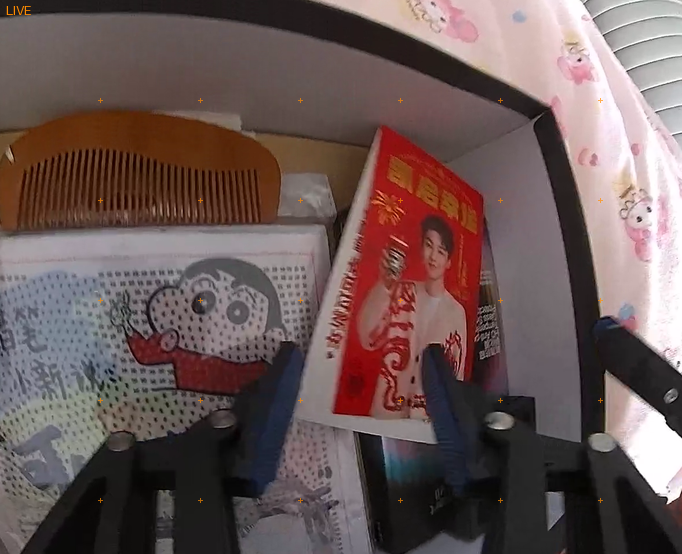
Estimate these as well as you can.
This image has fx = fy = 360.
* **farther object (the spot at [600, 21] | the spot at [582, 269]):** the spot at [600, 21]
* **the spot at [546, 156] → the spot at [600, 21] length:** 73.0 centimetres
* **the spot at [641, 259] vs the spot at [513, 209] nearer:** the spot at [513, 209]
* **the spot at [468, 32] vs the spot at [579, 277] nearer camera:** the spot at [579, 277]
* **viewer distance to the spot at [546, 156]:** 19.2 centimetres
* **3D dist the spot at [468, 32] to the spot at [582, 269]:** 28.7 centimetres
